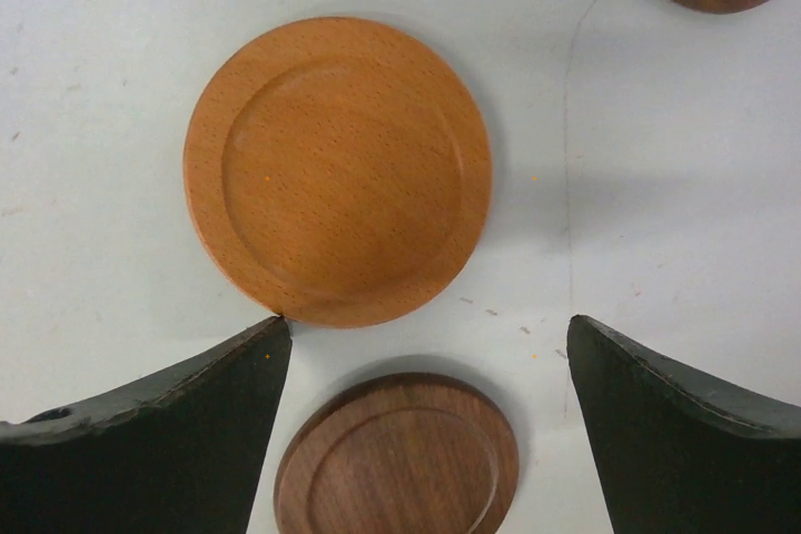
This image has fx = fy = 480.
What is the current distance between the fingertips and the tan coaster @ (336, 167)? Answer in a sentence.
The Euclidean distance from the gripper fingertips to the tan coaster @ (336, 167) is 5.5 centimeters.
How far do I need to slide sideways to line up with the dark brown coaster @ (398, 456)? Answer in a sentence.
Relative to the jaws, the side-to-side position of the dark brown coaster @ (398, 456) is 1.0 centimeters left.
